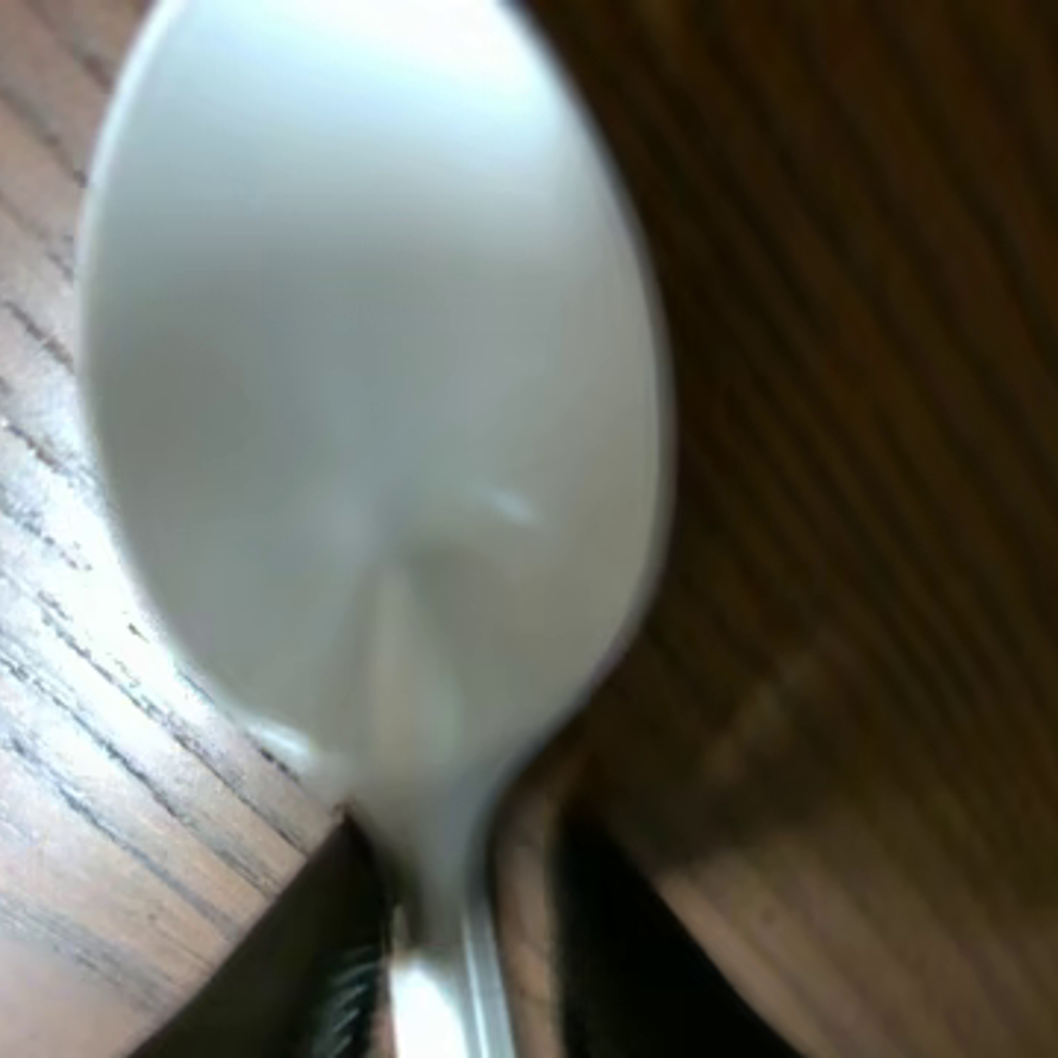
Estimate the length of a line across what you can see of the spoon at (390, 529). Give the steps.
Physical span: about 4.3 cm
Endpoints: (119, 529), (662, 529)
Span in the image = 662 - 119 = 543 px
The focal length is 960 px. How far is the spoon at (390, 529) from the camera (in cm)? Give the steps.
Depth = focal length * physical span / span in the image = 960 * 4.3 / 543 = 7.6 cm
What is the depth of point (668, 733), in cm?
8.8
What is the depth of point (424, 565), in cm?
7.6
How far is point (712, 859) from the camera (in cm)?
9.6
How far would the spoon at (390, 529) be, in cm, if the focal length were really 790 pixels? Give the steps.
Depth = focal length * physical span / span in the image = 790 * 4.3 / 543 = 6.3 cm
